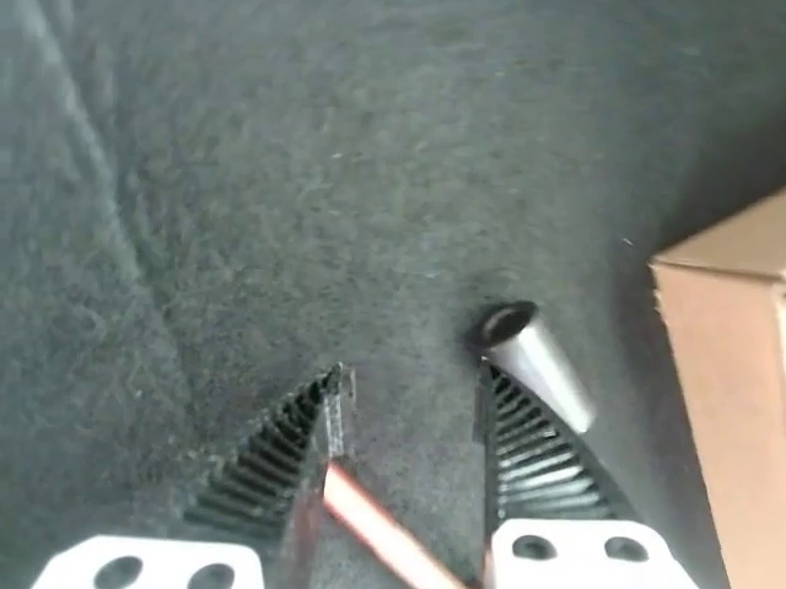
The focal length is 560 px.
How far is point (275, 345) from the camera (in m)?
0.145
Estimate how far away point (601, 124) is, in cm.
16.4
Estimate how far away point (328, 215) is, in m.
0.144
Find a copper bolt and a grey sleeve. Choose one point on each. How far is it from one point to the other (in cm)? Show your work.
Copper bolt: pixel (369, 528), depth ≈ 15.6 cm
Grey sleeve: pixel (531, 358), depth ≈ 14.3 cm
Gap across the image ≈ 6.4 cm
Depth gap = 15.6 − 14.3 = 1.3 cm
Distance = √(gap across the image² + depth gap²) = √(6.4² + 1.3²) = 6.5 cm
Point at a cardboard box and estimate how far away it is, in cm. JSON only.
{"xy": [725, 405], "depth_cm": 16.9}
